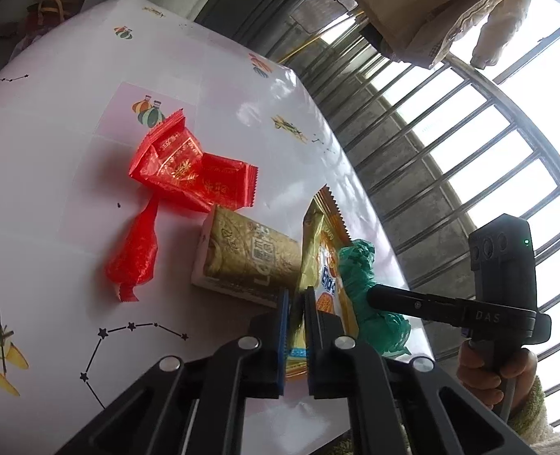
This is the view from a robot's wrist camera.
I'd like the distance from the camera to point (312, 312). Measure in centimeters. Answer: 10 cm.
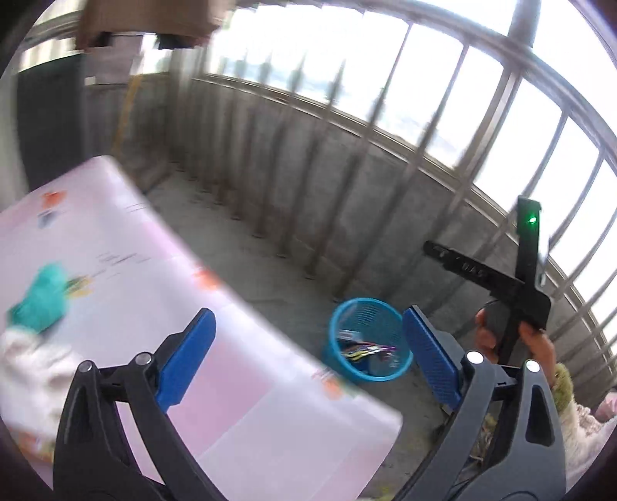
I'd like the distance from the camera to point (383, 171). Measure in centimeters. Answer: 66 cm.
